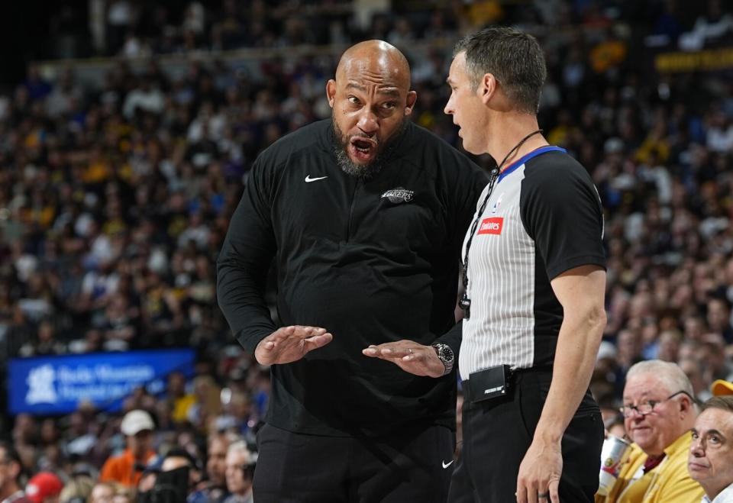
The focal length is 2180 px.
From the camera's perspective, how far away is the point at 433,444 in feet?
22.4

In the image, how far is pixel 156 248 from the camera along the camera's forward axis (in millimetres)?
31828

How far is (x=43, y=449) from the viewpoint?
23703 millimetres

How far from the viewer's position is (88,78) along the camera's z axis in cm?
4162

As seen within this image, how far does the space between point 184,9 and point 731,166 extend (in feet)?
61.6

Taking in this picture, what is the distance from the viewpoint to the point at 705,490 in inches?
320

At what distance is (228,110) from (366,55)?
101ft

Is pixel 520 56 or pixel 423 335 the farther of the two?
pixel 423 335

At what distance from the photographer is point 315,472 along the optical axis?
6.72 m

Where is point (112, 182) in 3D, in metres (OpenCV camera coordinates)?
(-4.07, -1.11, 34.94)

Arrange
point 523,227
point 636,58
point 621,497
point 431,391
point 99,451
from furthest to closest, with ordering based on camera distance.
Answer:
point 636,58, point 99,451, point 621,497, point 431,391, point 523,227

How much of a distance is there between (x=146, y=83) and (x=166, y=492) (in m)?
26.8

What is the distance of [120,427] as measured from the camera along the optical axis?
23.1m

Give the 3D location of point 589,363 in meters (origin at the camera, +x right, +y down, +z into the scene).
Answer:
(0.54, 0.27, 5.29)

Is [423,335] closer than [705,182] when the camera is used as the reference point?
Yes

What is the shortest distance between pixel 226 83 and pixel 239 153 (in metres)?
4.37

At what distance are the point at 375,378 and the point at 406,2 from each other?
34.6 m

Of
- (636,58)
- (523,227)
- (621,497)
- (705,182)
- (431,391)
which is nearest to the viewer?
(523,227)

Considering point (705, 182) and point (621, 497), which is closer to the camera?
point (621, 497)

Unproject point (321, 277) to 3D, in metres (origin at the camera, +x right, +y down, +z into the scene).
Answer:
(-0.14, 0.08, 6.85)

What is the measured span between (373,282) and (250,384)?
1597 centimetres

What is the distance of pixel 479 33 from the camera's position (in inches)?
235

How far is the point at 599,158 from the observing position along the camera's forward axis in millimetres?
30891
